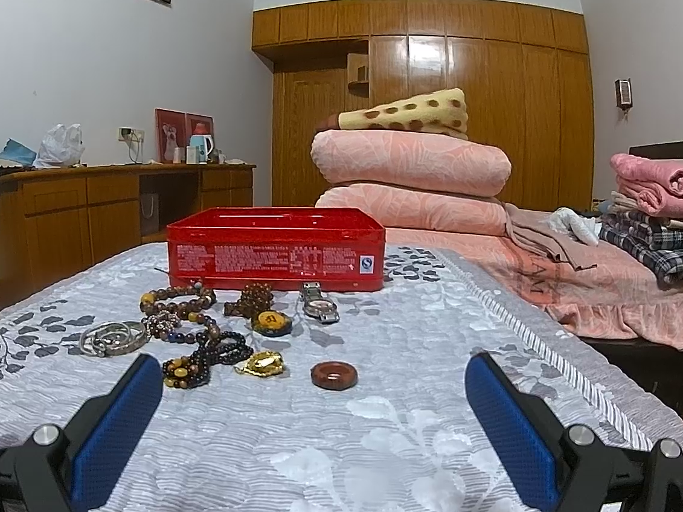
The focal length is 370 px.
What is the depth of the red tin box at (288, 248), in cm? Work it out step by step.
Physical span ≈ 23.8 cm
Opposite edges: (168, 248), (384, 249)
Span in the image = √((384 − 168)² + (249 − 248)²) = 216 px
Distance = focal length × physical span ÷ span in the image = 370 × 23.8 ÷ 216 = 40.8 cm
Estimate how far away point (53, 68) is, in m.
1.59
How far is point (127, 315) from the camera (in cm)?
31.5
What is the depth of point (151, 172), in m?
1.98
